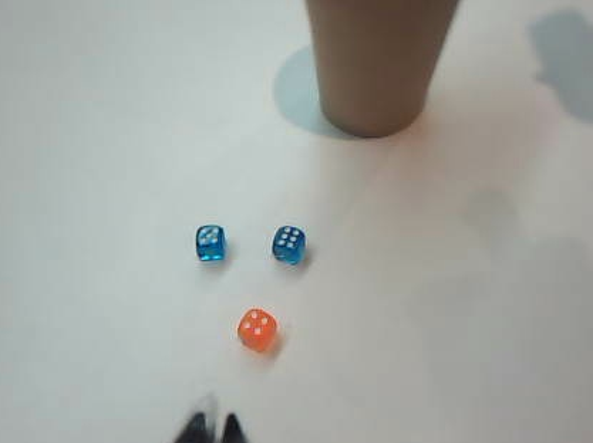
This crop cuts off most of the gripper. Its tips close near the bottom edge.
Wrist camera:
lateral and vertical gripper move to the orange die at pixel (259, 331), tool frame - right 0.002 metres / down 0.091 metres
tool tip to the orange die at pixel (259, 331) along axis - 0.124 metres
